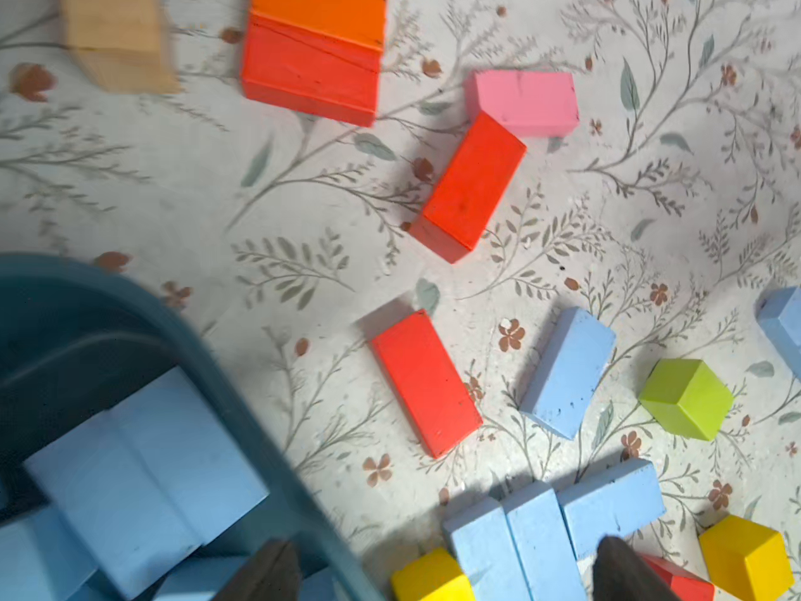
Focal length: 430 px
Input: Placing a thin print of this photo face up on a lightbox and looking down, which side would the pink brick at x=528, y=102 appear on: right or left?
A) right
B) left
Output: A
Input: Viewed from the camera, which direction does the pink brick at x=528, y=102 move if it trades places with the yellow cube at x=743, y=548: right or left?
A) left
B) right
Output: B
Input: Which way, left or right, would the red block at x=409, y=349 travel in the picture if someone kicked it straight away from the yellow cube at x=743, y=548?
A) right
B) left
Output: B
